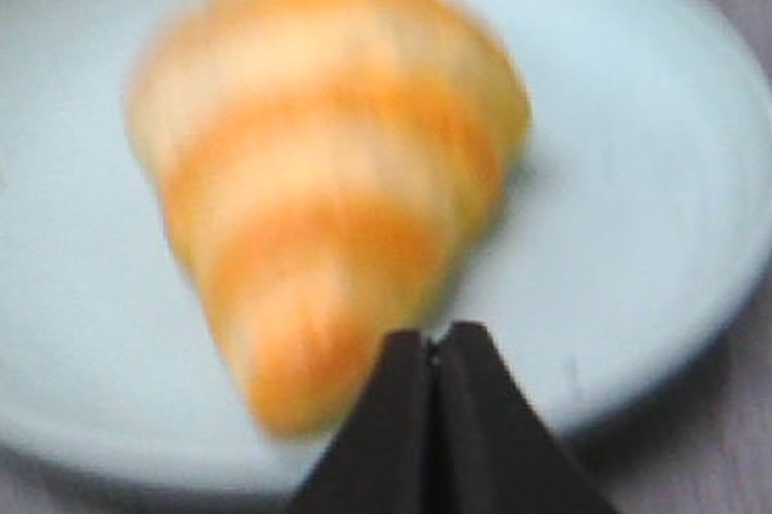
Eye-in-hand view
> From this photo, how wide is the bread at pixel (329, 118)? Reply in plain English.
The breadth of the bread at pixel (329, 118) is about 0.081 metres.
